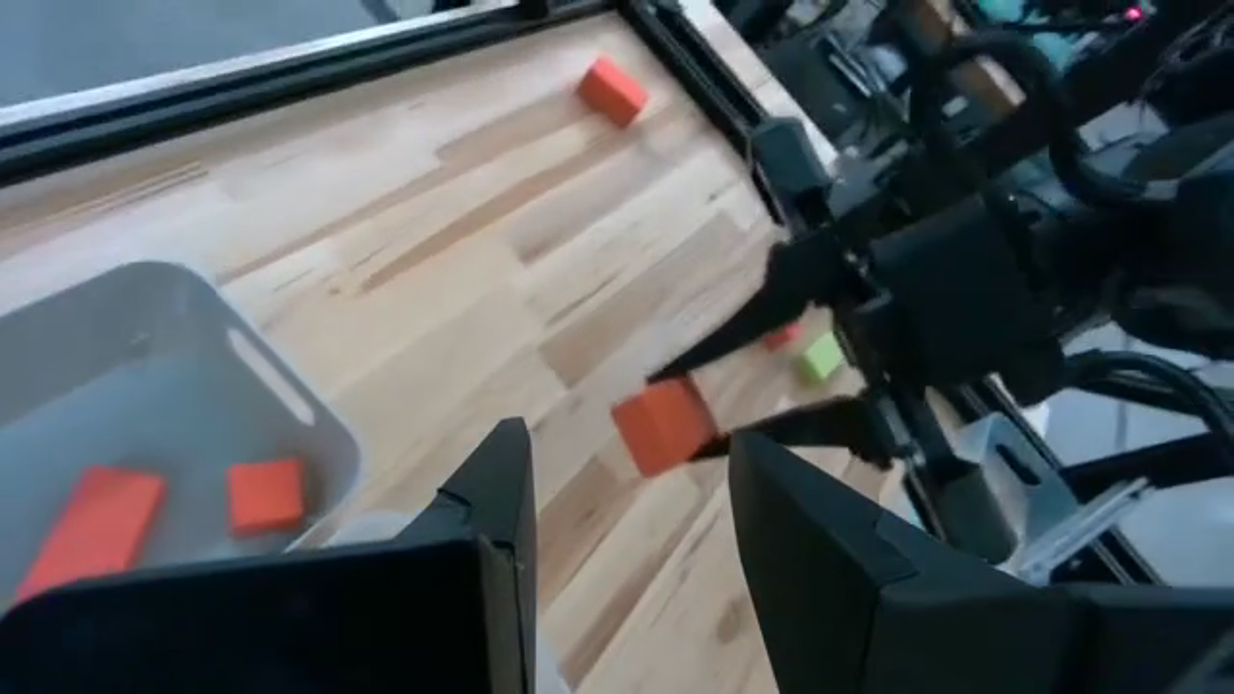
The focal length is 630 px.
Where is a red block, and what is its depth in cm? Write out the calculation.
Position in the image: (263, 482)
Opposite edges: (263, 460), (269, 531)
Size in the image = √((269 - 263)² + (531 - 460)²) = 71 px
Actual size ≈ 3.4 cm
Distance from the camera = focal length × actual size / size in the image = 630 × 3.4 / 71 = 30.2 cm
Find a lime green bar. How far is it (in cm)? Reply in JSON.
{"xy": [820, 359], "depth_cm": 59.8}
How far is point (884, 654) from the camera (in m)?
0.057
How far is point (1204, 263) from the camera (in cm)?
20.4
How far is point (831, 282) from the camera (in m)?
0.256
